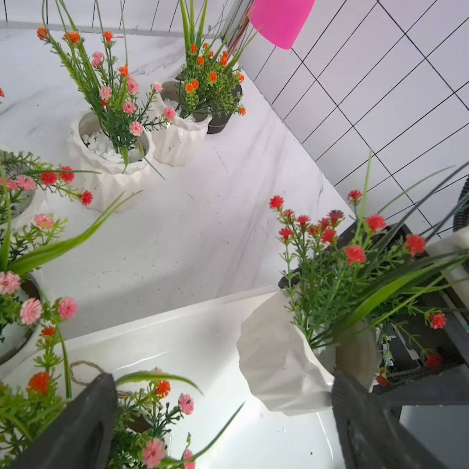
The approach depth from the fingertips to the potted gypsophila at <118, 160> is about 8.6 in.
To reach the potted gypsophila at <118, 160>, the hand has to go left.
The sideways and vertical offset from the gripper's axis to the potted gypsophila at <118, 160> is 4.1 in left and 1.2 in up.
